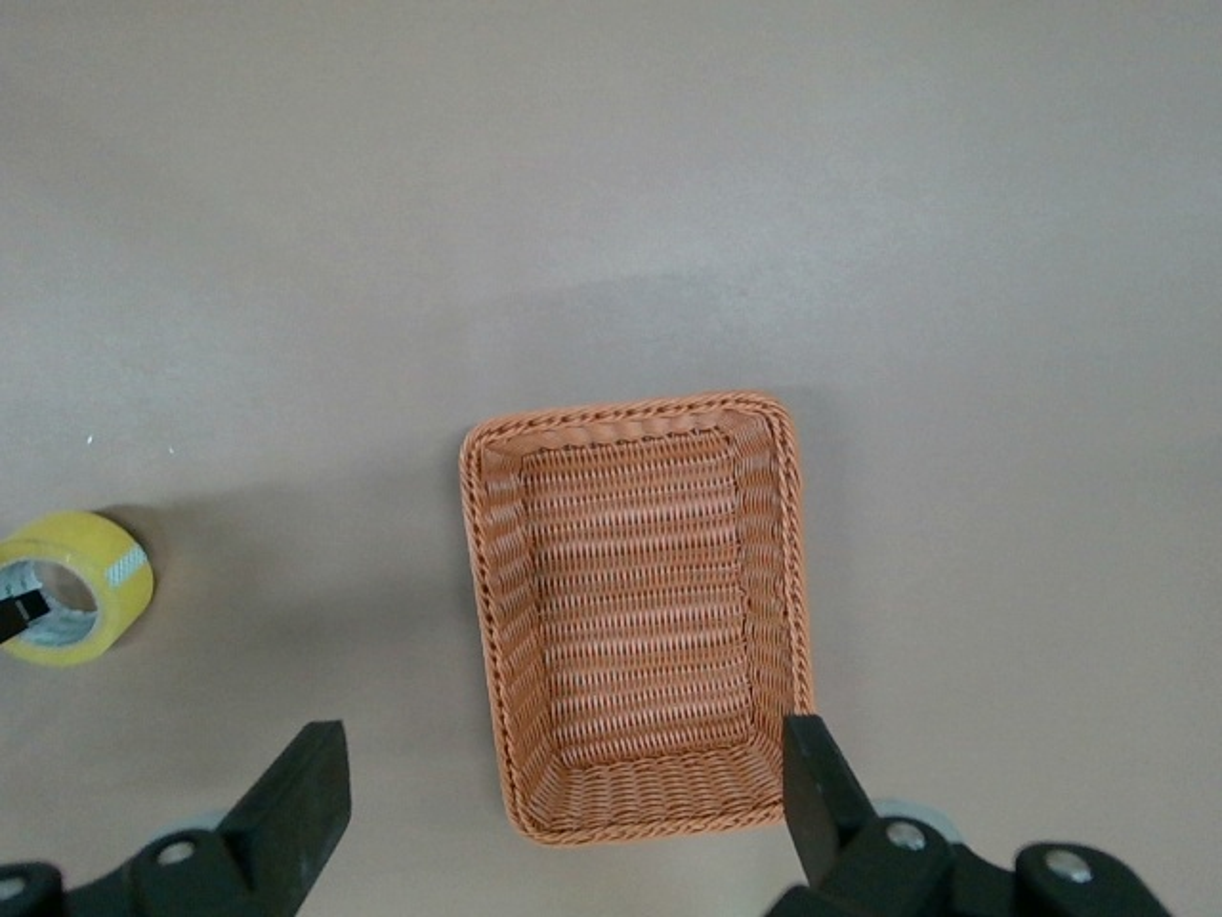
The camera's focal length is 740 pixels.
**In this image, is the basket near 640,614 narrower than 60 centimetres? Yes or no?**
yes

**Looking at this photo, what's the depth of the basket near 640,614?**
60.4 centimetres

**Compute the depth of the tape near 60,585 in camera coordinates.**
59.9 centimetres

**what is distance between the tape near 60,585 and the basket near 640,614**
47.6 centimetres

